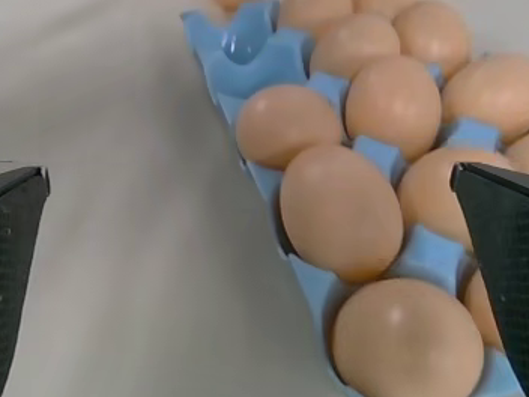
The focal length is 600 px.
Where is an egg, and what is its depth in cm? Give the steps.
Location: (406, 345)
Opposite edges: (339, 311), (478, 381)
Apparent span = √((478 - 339)² + (381 - 311)²) = 156 px
True span ≈ 4.5 cm
Depth = focal length · true span / apparent span = 600 · 4.5 / 156 = 17.3 cm
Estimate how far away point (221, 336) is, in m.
0.217
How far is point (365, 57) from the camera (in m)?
0.286
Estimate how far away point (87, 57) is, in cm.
35.5
